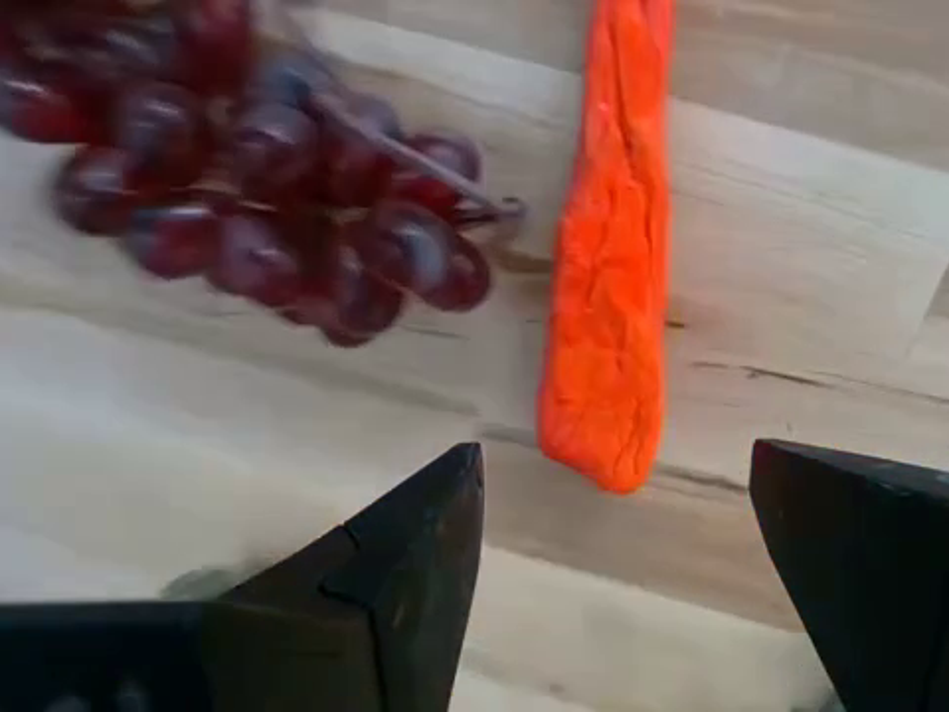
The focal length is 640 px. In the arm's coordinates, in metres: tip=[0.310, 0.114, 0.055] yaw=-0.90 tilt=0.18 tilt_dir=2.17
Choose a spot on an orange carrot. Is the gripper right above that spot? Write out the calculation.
Orange carrot: pixel (600, 414)
Spot straight below the gripper: (641, 386)
Error right in the picture ≈ -0.010 m
Error up in the picture ≈ -0.008 m
Picture right, in the arm's axes = (cos(yaw), sin(yaw)) = (cos(-0.90), sin(-0.90)) = (0.622, -0.783)
Picture up, in the arm's axes = (-sin(yaw), cos(yaw)) = (0.783, 0.622)
Move = error right × picture right + error up × picture up = -0.010 × (0.622, -0.783) + (-0.008) × (0.783, 0.622) = (-0.012, 0.003) m
New position = tip + move = (0.310, 0.114) + (-0.012, 0.003) = (0.298, 0.117) m
Distance to move = √((-0.012)² + 0.003²) = 0.012 m
Lined up (within 0.02 m)? 0.012 < 0.02, so yes
